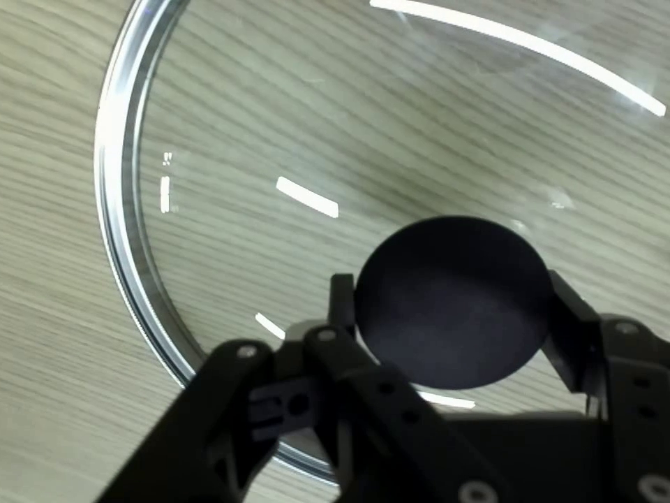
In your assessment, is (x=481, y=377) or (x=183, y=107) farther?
(x=183, y=107)

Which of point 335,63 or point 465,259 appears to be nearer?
point 465,259

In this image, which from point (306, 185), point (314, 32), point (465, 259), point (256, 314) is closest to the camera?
point (465, 259)

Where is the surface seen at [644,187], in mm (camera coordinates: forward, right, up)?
(191, 119, 25)

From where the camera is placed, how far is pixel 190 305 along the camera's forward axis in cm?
24.3

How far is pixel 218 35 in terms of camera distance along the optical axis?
191 millimetres

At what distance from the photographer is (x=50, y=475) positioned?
0.305m

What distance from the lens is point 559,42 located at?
0.176 meters

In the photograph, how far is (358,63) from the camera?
188 millimetres

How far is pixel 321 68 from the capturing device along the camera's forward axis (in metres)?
0.191

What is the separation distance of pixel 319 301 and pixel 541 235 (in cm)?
9.9

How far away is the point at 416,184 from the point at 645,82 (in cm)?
8.8

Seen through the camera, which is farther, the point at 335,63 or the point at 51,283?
the point at 51,283

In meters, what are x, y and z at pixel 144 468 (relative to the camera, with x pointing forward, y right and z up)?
(0.082, -0.030, -0.034)

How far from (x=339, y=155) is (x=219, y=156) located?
5.0 cm

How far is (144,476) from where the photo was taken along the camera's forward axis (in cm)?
8.1

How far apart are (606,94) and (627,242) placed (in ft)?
0.196

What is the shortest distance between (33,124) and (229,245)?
0.310 ft

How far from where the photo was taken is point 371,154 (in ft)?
0.661

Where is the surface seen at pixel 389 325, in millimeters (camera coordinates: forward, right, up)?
(148, 16, -21)

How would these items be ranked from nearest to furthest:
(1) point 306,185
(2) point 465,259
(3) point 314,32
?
(2) point 465,259, (3) point 314,32, (1) point 306,185

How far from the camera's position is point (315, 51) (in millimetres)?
189

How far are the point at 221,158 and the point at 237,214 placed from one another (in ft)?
0.081
